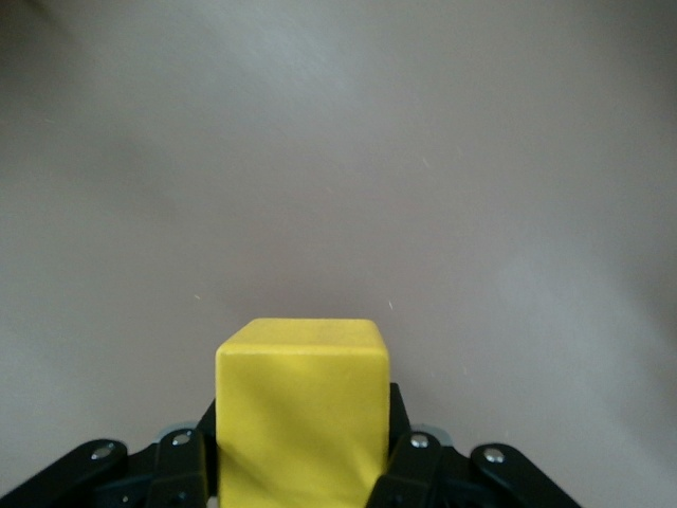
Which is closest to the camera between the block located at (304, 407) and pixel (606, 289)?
the block located at (304, 407)

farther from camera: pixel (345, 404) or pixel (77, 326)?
pixel (77, 326)

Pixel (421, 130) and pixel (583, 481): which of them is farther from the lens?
pixel (583, 481)

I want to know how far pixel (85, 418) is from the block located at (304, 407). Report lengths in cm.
43.3 cm

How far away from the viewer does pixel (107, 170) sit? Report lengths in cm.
38.7 cm

